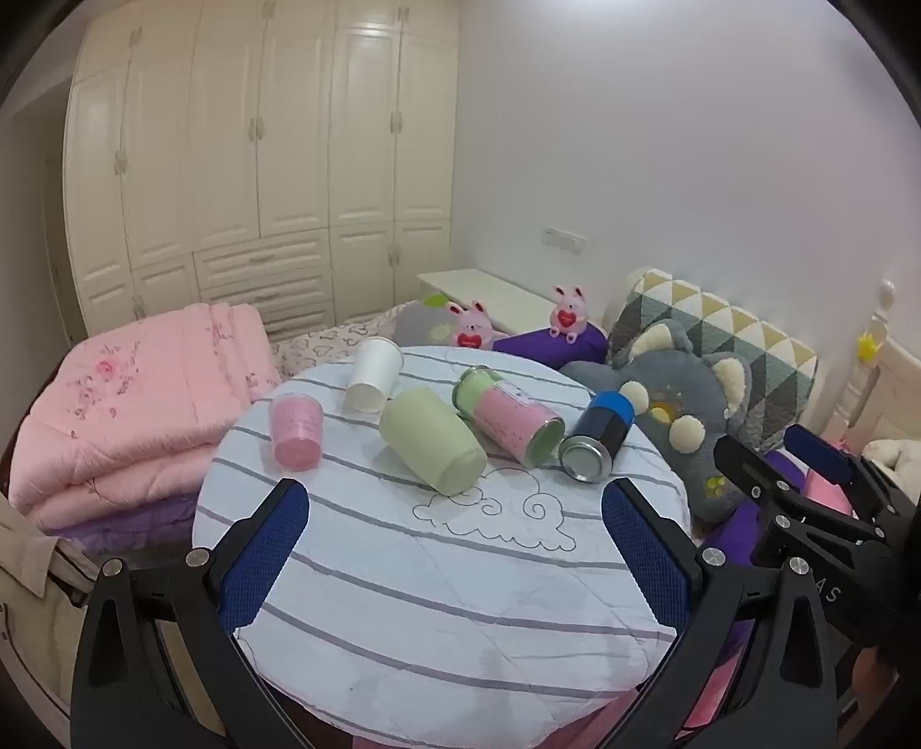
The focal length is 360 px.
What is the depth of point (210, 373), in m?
0.834
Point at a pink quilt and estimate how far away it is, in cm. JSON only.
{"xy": [171, 378], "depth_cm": 76.9}
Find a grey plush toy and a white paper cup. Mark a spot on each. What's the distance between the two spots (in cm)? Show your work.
Grey plush toy: at (685, 398), depth ≈ 73.9 cm
White paper cup: at (379, 360), depth ≈ 45.9 cm
Difference across the image ≈ 67.5 cm
Depth difference = 73.9 - 45.9 = 28.0 cm
Straight-line distance = √(difference across the image² + depth difference²) = √(67.5² + 28.0²) = 73.1 cm
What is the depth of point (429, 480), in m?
0.325
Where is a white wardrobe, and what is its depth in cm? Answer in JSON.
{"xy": [263, 154], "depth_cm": 136.1}
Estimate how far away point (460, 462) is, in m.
0.325
